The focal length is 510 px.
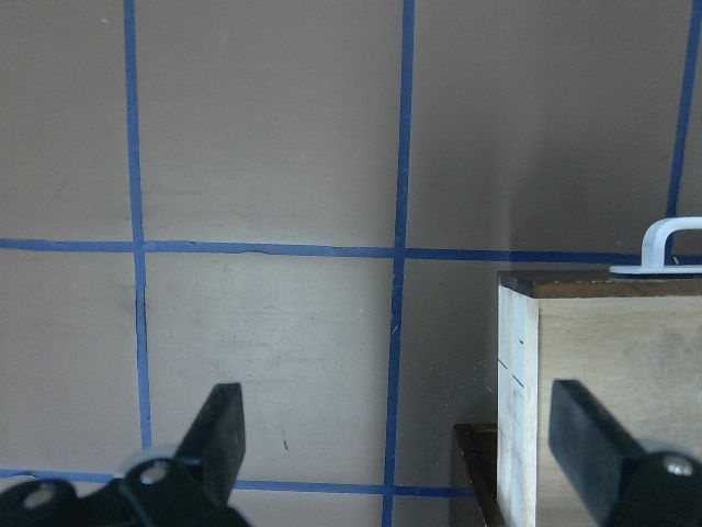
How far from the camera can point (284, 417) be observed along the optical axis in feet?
1.61

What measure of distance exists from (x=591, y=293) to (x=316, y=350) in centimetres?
26.6

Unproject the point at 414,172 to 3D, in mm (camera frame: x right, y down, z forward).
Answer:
(48, -79, 451)

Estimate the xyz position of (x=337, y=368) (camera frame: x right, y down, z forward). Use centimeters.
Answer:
(-2.1, 10.0, 48.2)

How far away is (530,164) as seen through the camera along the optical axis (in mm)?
448

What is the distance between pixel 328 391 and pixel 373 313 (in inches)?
3.43

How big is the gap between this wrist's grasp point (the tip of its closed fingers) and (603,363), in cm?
25.1

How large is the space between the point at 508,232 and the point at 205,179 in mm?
274

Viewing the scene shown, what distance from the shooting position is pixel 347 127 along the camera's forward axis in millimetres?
446

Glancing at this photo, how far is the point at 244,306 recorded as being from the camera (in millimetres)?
474

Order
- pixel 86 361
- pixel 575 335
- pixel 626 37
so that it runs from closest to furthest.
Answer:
pixel 575 335 → pixel 626 37 → pixel 86 361

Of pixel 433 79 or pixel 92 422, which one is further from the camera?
pixel 92 422

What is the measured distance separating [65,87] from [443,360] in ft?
1.36

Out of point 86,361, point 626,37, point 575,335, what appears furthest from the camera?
point 86,361

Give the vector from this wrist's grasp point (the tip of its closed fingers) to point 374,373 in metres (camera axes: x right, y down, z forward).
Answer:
(0.003, 0.066, 0.323)

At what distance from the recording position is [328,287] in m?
0.47

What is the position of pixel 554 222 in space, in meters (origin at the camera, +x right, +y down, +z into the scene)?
(0.173, -0.036, 0.456)

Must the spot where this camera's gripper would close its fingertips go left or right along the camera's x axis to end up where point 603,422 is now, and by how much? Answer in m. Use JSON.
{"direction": "right", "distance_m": 0.044}

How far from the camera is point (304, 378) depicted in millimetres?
484

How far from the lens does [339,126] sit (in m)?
0.45

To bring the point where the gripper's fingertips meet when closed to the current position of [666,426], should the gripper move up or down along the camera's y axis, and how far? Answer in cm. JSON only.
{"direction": "down", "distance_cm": 7.6}

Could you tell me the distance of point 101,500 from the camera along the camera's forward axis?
0.10 metres

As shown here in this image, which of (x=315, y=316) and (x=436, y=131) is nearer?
(x=436, y=131)

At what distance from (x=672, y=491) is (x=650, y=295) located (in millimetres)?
223

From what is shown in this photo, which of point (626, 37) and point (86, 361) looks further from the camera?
point (86, 361)

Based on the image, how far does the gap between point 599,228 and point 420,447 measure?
261mm

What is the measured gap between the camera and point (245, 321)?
1.562 feet
